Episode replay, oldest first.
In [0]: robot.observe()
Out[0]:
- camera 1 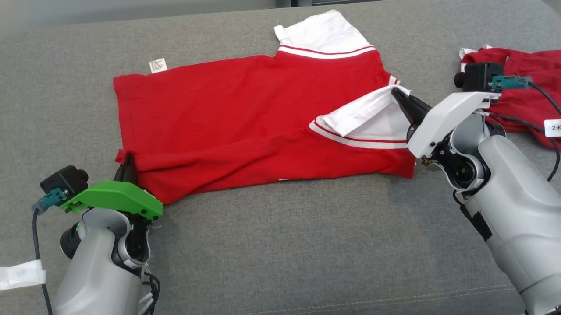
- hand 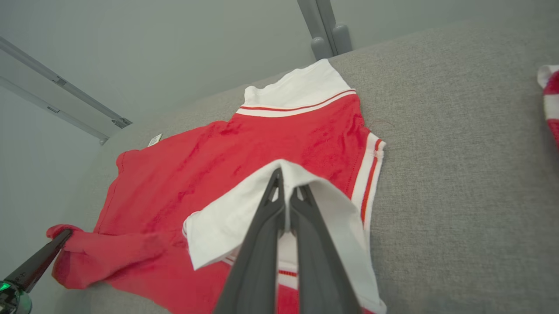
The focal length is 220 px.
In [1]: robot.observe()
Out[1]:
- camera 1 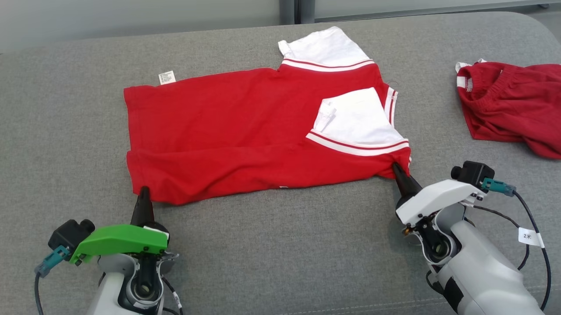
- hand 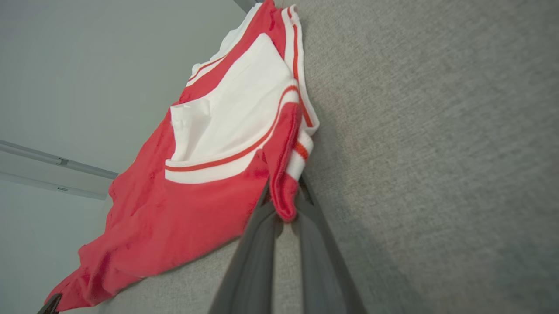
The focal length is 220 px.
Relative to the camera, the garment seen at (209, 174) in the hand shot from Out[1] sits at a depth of fourteen centimetres.
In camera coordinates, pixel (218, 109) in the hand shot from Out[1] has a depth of eighteen centimetres.
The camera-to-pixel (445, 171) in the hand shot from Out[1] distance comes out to seven centimetres.
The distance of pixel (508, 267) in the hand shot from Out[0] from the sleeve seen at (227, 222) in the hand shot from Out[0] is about sixteen centimetres.
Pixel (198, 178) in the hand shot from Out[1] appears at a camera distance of fifteen centimetres.
